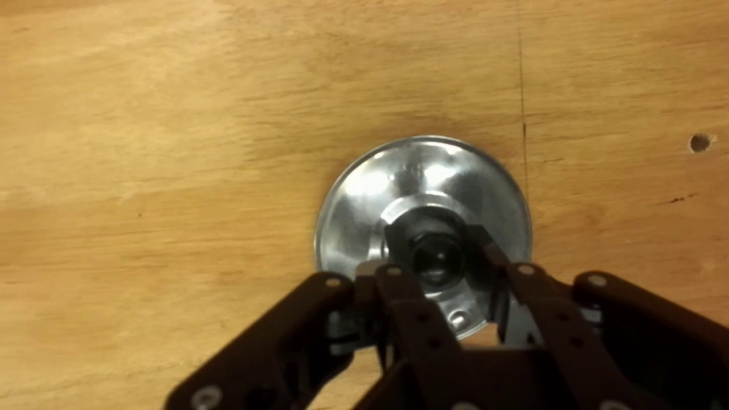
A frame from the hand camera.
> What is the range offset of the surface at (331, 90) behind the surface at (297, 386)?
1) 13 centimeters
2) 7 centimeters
2
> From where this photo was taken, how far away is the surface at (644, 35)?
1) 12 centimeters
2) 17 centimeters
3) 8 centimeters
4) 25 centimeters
2
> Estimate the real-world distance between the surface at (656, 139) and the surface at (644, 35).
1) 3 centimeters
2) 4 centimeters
2
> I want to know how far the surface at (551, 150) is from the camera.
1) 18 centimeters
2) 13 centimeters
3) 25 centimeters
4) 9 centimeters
1
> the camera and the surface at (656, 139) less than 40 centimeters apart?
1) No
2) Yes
2
